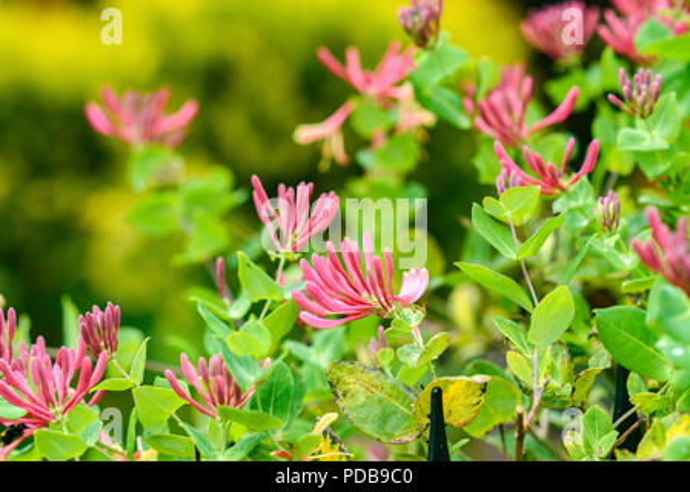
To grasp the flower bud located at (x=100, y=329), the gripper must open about 2.4 cm.
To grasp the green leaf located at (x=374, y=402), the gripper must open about 3.7 cm.
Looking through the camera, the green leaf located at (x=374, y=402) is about 69.3 cm away.
